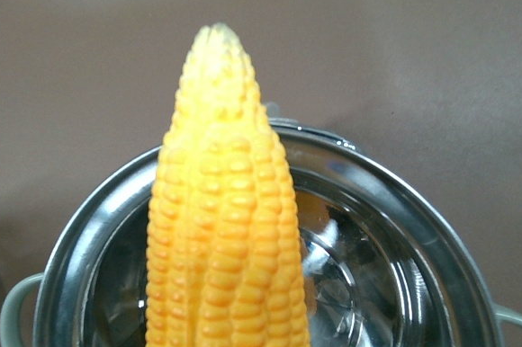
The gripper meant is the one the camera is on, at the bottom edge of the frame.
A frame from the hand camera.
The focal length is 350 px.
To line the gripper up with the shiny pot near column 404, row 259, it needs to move 8.3 cm right.
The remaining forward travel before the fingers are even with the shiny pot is 1.4 cm.
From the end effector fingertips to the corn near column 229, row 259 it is 9.0 cm.
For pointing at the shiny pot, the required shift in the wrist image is up.
